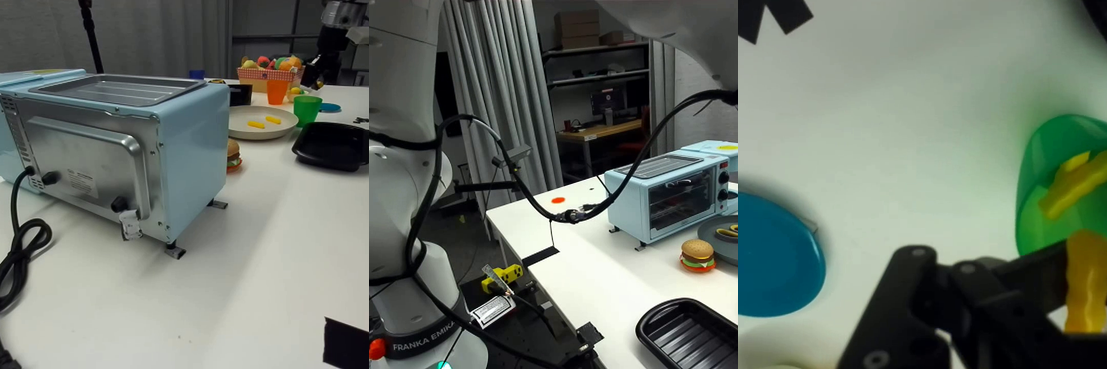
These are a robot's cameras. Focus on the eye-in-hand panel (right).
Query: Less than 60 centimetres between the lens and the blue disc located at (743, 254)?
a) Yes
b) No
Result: a
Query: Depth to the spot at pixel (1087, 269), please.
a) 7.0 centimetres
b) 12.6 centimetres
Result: b
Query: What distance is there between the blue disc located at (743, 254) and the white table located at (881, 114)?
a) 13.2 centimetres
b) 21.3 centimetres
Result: a
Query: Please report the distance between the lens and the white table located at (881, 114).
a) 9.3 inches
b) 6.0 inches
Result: a
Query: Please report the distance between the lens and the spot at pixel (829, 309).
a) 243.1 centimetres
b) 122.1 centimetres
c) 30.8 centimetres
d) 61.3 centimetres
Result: c
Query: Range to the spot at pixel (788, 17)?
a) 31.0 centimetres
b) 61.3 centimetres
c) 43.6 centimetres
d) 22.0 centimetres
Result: d
